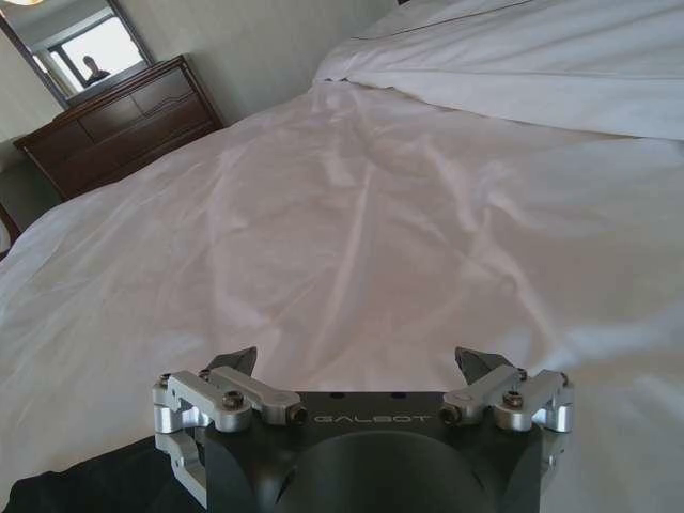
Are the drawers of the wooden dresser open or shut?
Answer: The dresser's drawers are shut.
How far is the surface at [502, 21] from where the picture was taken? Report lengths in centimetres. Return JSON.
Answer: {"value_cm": 54.5}
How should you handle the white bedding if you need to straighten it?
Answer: Pinch an edge and pull gently.
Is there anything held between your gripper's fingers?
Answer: No, there is nothing between the gripper's open fingers.
